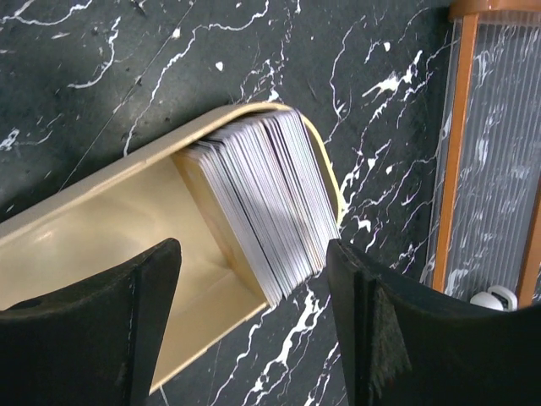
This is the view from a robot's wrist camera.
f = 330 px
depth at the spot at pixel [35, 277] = 6.4 in.
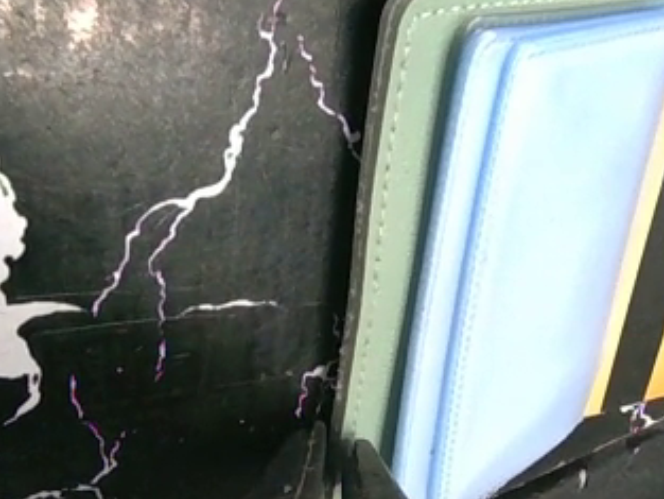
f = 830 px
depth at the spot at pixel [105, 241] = 4.1 in.
